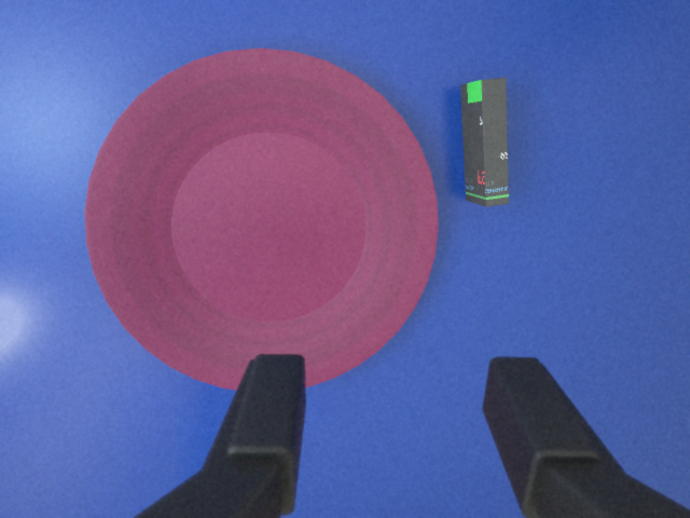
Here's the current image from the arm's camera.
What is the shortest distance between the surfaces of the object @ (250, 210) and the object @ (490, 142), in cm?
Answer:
3
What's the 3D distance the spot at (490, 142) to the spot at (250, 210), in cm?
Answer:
18
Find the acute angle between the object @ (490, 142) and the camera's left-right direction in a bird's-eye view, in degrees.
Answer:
83
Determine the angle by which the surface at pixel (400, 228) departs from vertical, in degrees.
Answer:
72
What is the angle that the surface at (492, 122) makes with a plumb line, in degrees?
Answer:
90
